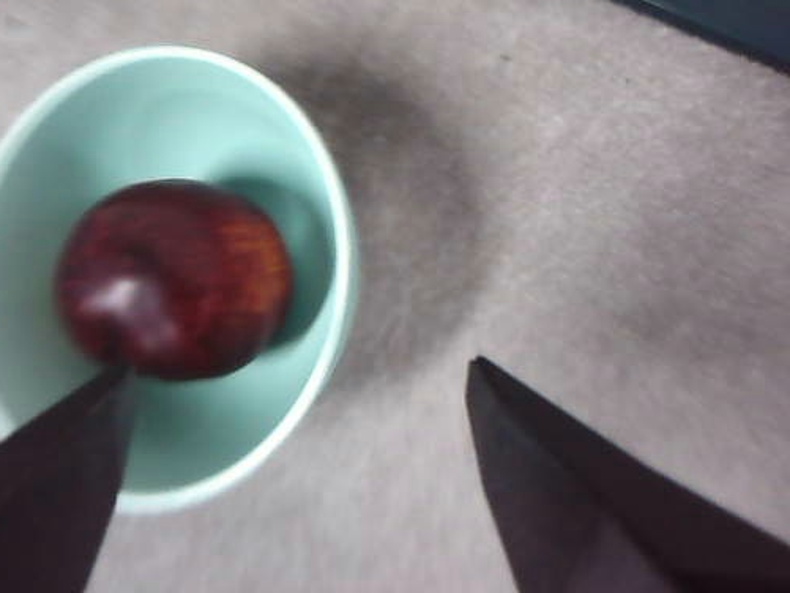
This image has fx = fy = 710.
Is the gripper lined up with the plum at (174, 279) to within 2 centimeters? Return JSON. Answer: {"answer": false}
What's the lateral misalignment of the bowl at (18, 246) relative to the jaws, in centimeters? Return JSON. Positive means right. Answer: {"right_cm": -8.3}
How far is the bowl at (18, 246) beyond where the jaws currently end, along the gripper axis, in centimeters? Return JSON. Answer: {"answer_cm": 8.7}
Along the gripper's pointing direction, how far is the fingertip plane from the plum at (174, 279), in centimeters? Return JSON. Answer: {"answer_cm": 6.0}
